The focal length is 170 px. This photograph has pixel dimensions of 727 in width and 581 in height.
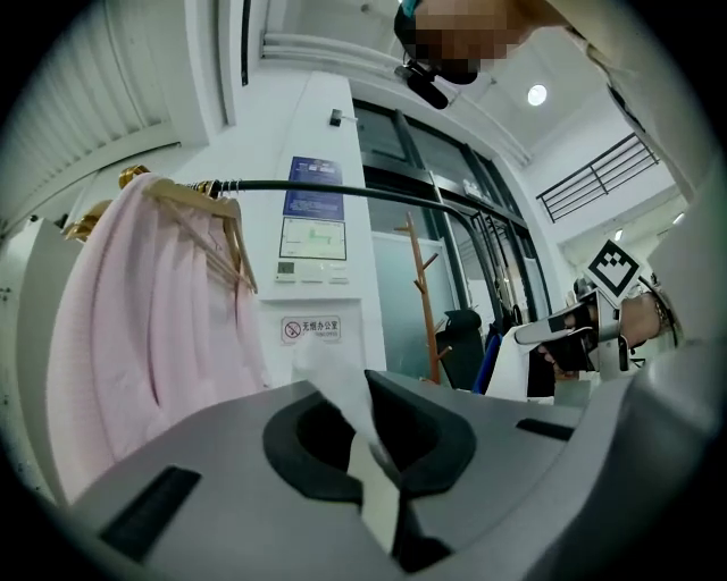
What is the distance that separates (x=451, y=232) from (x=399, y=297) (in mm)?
867

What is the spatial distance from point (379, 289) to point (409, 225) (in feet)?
1.791

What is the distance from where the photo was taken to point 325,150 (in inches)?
37.03

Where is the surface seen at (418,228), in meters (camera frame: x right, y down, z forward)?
(0.562, -0.575, 1.609)

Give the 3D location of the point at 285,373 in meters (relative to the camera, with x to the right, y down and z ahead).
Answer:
(-0.304, 0.351, 0.615)

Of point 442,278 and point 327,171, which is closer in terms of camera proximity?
point 327,171

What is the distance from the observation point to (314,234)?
763 millimetres

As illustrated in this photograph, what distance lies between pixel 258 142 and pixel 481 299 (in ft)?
7.436

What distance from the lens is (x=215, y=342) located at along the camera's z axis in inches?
8.91

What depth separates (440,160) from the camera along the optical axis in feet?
7.477

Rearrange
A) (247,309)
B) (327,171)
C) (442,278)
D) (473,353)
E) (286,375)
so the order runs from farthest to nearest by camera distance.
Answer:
(442,278) → (473,353) → (327,171) → (286,375) → (247,309)

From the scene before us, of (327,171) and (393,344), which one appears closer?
(327,171)

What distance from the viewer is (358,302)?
767mm

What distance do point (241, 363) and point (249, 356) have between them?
4.5cm

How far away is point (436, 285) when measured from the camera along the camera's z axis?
4.682 ft

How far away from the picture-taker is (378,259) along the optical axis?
4.268ft

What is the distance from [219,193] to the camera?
1.045 ft
